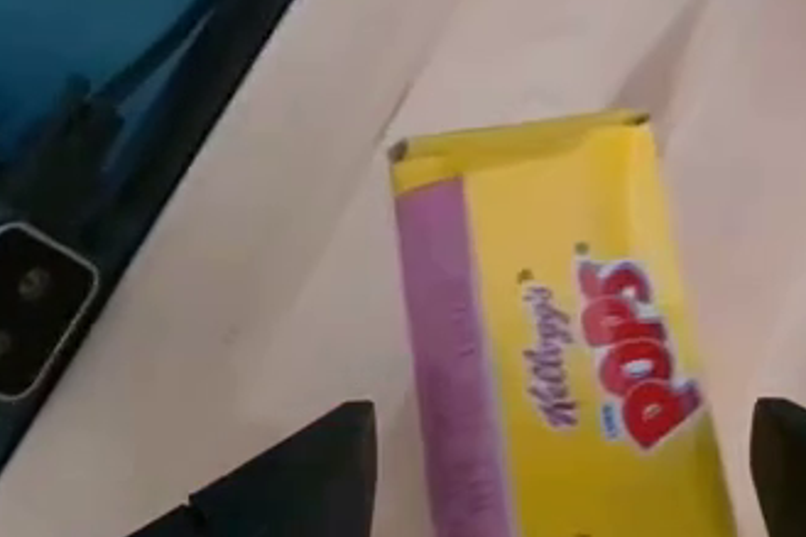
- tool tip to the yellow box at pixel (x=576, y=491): 0.5 inches
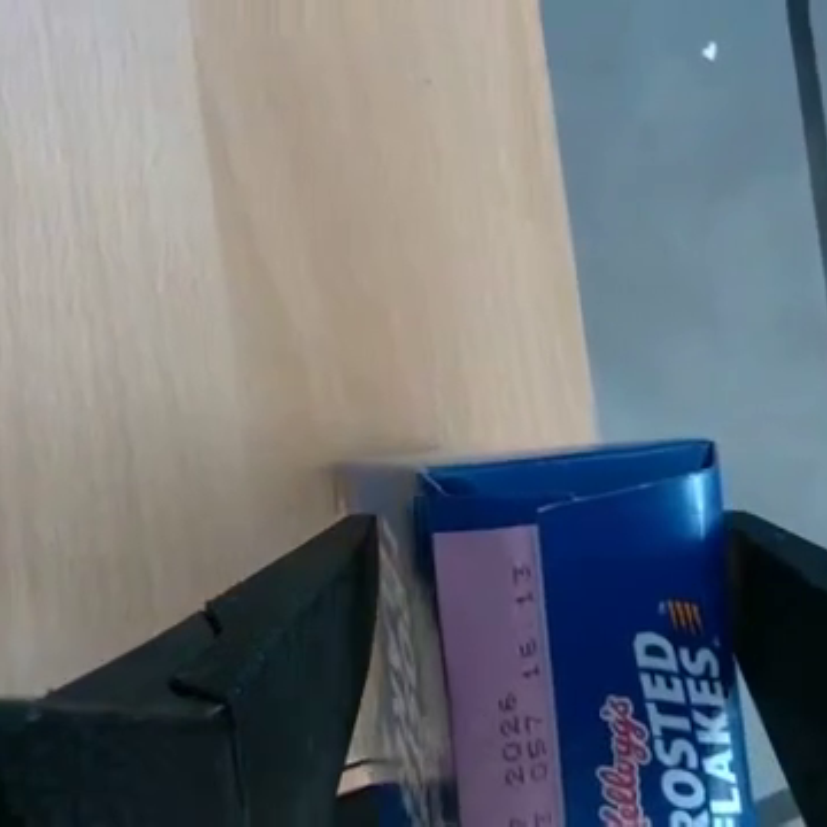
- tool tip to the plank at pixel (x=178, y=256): 5.2 inches
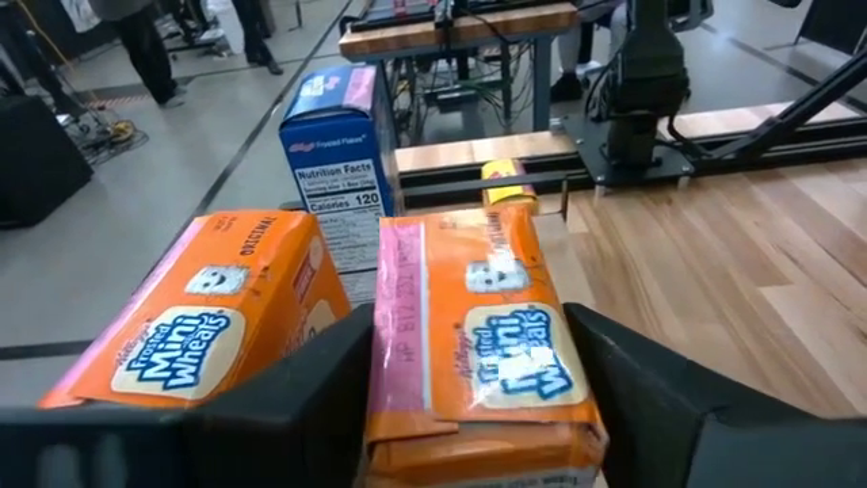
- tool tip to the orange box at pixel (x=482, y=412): 1.5 inches
